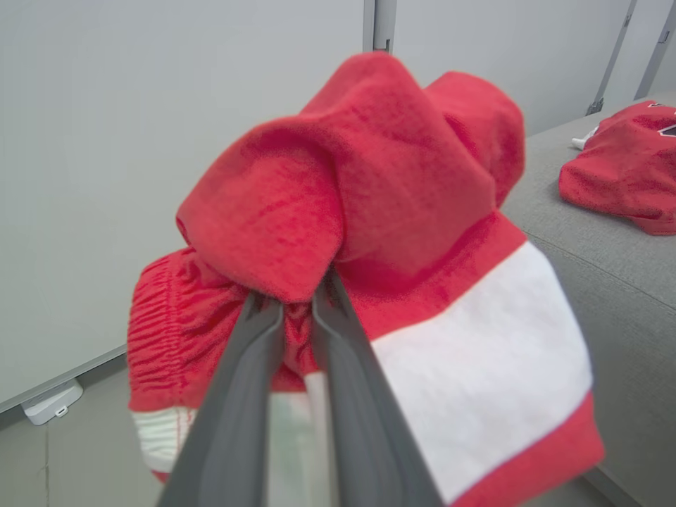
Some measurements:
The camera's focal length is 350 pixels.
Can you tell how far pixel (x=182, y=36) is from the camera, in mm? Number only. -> 442
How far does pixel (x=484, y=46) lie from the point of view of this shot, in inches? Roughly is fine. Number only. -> 32
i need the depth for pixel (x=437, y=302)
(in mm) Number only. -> 96
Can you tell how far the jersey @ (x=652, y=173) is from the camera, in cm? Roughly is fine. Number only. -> 38
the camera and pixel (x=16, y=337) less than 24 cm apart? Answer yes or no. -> No.
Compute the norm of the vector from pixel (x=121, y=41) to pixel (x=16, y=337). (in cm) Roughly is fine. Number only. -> 48
